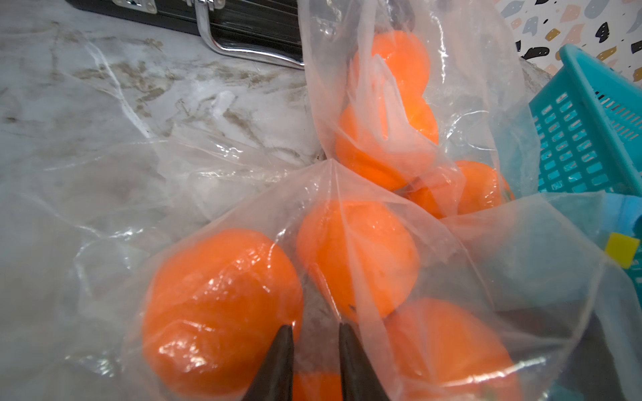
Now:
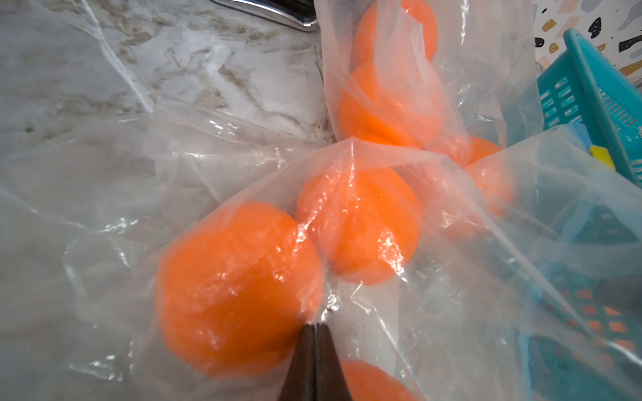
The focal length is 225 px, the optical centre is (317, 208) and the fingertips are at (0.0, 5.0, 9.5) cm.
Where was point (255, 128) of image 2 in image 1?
[257, 153]
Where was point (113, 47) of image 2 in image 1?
[131, 104]
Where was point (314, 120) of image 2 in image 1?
[314, 151]
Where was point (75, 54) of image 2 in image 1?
[99, 113]
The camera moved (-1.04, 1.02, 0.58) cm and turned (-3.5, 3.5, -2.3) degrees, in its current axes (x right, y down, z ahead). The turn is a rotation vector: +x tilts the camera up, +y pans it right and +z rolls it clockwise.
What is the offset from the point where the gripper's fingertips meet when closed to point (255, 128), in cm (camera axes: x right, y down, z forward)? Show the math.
Same point in image 1: (257, 153)
Lens distortion: small, but non-square pixels can throw off triangulation
Depth ≈ 16.2 cm
Right of the camera ≈ -4.5 cm
Down from the camera ≈ -5.4 cm
From the fingertips = (right, down, depth) - fingertips = (-4.5, -5.4, 16.2) - (0.0, 5.0, 9.5) = (-4.5, -10.4, 6.7) cm
Between the fingers? no
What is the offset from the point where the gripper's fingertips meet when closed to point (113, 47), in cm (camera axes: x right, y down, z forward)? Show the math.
Same point in image 1: (131, 104)
Lens distortion: small, but non-square pixels can throw off triangulation
Depth ≈ 13.9 cm
Right of the camera ≈ -12.6 cm
Down from the camera ≈ -9.4 cm
From the fingertips = (right, down, depth) - fingertips = (-12.6, -9.4, 13.9) - (0.0, 5.0, 9.5) = (-12.6, -14.4, 4.4) cm
Between the fingers? no
